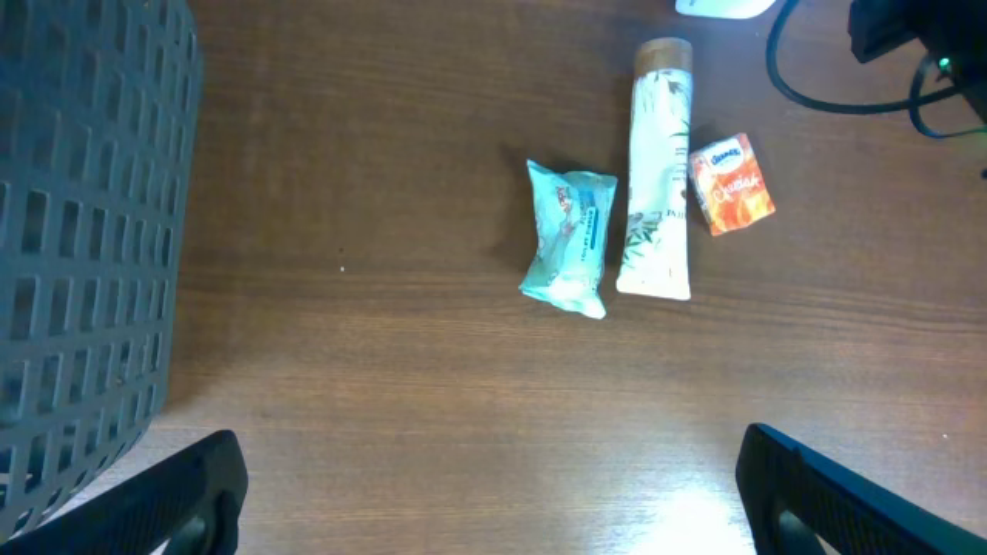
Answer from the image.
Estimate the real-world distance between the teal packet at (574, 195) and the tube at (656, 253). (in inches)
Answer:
approx. 3.2 in
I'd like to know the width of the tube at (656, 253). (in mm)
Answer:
approx. 45 mm
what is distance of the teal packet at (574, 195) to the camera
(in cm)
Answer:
approx. 40.0 cm
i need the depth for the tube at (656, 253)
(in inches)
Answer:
approx. 15.8 in
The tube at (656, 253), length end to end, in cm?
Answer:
approx. 22.2 cm
